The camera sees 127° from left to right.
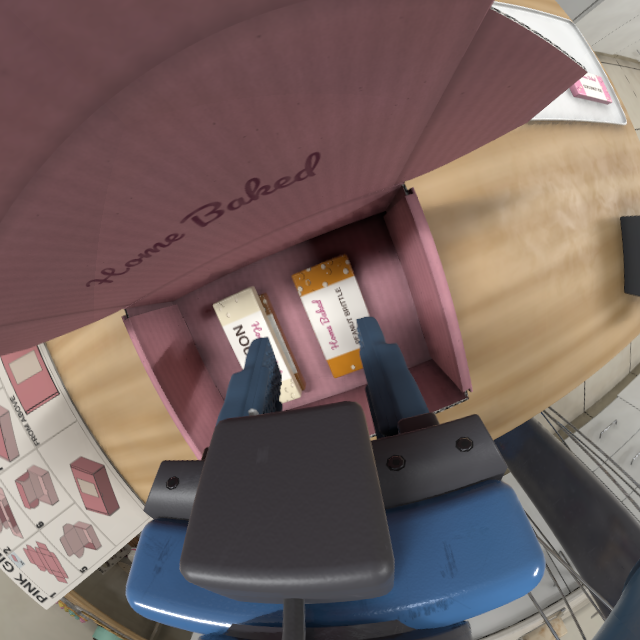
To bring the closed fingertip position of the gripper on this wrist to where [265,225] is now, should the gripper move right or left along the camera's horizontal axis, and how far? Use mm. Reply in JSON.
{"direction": "left", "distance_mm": 30}

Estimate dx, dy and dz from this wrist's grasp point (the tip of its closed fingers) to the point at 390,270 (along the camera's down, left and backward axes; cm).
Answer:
(-6.1, -6.6, -9.9)

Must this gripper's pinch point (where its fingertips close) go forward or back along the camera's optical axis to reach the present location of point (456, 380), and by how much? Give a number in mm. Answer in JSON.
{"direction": "forward", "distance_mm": 47}

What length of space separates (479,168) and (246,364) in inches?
11.01

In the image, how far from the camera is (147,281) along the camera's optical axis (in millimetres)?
158

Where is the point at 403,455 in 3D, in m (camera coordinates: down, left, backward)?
(0.033, -0.020, -0.063)

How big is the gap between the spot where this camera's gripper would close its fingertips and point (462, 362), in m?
0.112

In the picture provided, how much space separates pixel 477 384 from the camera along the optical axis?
281 mm

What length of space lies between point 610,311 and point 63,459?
0.813 m

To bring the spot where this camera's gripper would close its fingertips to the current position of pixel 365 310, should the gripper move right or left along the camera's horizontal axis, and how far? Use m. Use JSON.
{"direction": "right", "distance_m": 0.042}

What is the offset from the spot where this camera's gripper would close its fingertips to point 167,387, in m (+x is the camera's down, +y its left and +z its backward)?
(0.040, 0.125, -0.055)

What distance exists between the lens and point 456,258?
0.832ft

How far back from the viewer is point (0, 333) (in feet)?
0.277

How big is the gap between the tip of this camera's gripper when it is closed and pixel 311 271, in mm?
107

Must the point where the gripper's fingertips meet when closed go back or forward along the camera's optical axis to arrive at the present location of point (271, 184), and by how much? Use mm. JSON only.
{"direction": "back", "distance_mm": 53}

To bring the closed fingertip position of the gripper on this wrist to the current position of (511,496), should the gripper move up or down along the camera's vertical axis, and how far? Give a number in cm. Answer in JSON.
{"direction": "down", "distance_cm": 2.2}

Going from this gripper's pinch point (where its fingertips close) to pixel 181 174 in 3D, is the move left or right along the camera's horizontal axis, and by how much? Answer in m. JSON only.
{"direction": "left", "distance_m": 0.038}

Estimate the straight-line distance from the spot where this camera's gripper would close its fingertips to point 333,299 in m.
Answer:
0.101

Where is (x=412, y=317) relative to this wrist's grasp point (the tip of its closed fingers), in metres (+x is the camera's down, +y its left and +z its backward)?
(-0.018, -0.090, -0.107)

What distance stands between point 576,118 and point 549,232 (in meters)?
0.182
